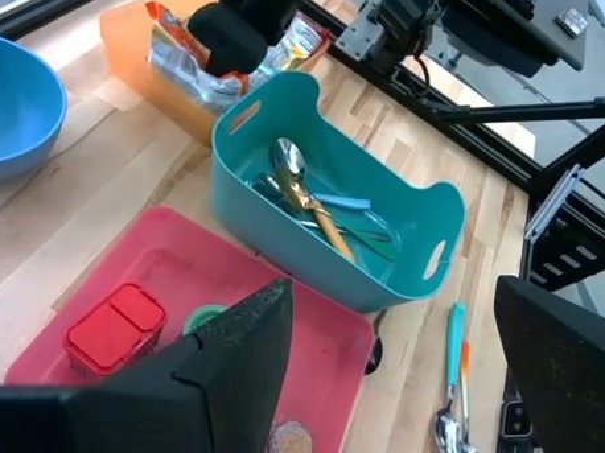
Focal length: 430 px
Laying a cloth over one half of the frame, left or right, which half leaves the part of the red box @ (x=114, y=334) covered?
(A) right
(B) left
(B)
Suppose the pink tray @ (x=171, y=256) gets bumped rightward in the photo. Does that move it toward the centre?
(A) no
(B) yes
(B)
